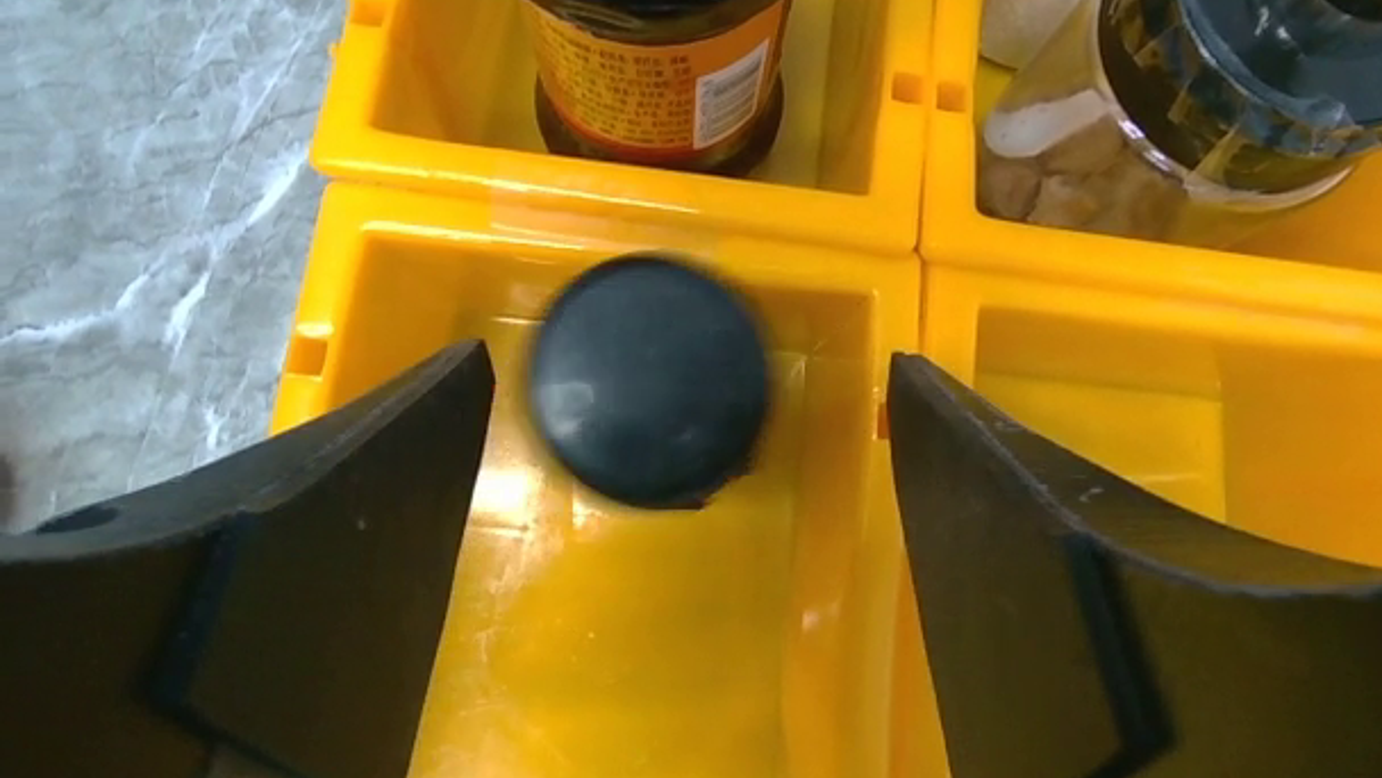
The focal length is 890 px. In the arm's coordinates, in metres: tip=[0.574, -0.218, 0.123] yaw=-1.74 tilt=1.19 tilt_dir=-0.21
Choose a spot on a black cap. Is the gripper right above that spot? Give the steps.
Black cap: pixel (648, 360)
Spot straight below the gripper: (689, 368)
Error right in the picture: about -0.007 m
Error up in the picture: about -0.001 m
Picture right, in the arm's axes = (cos(yaw), sin(yaw)) = (cos(-1.74), sin(-1.74)) = (-0.168, -0.986)
Picture up, in the arm's axes = (-sin(yaw), cos(yaw)) = (0.986, -0.168)
Move = error right * picture right + error up * picture up = -0.007 * (-0.168, -0.986) + (-0.001) * (0.986, -0.168) = (0.000, 0.007) m
Goal = tip + move = (0.574, -0.218) + (0.000, 0.007) = (0.574, -0.211) m
Length of the move = sqrt(0.000^2 + 0.007^2) = 0.007 m
Lined up (within 0.02 m)? 0.007 < 0.02, so yes
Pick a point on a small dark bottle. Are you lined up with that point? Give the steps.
Small dark bottle: pixel (1264, 42)
Spot straight below the gripper: (689, 368)
Error right in the picture: about 0.096 m
Error up in the picture: about 0.056 m
Picture right, in the arm's axes = (cos(yaw), sin(yaw)) = (cos(-1.74), sin(-1.74)) = (-0.168, -0.986)
Picture up, in the arm's axes = (-sin(yaw), cos(yaw)) = (0.986, -0.168)
Move = error right * picture right + error up * picture up = 0.096 * (-0.168, -0.986) + 0.056 * (0.986, -0.168) = (0.039, -0.104) m
Goal = tip + move = (0.574, -0.218) + (0.039, -0.104) = (0.613, -0.322) m
Length of the move = sqrt(0.039^2 + (-0.104)^2) = 0.111 m
Lined up (within 0.02 m)? 0.111 >= 0.02, so no
